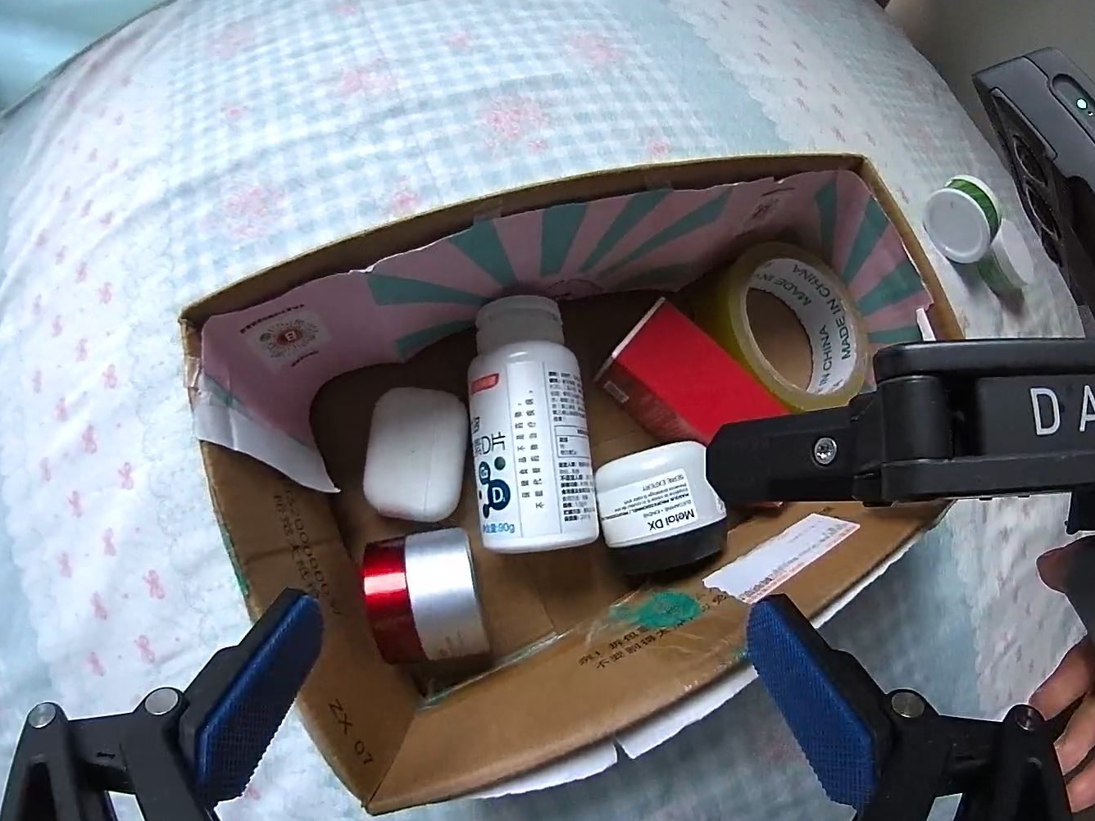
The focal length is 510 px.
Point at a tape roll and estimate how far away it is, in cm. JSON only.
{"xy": [792, 324], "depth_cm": 26.0}
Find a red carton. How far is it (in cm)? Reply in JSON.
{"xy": [689, 386], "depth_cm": 20.7}
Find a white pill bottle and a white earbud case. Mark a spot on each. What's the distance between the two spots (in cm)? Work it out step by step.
White pill bottle: pixel (529, 435), depth ≈ 18.7 cm
White earbud case: pixel (415, 453), depth ≈ 20.4 cm
Difference across the image ≈ 4.8 cm
Depth difference = 20.4 - 18.7 = 1.7 cm
Straight-line distance = √(difference across the image² + depth difference²) = √(4.8² + 1.7²) = 5.1 cm
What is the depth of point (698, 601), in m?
0.179
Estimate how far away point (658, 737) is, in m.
0.137
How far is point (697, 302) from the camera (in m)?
0.240
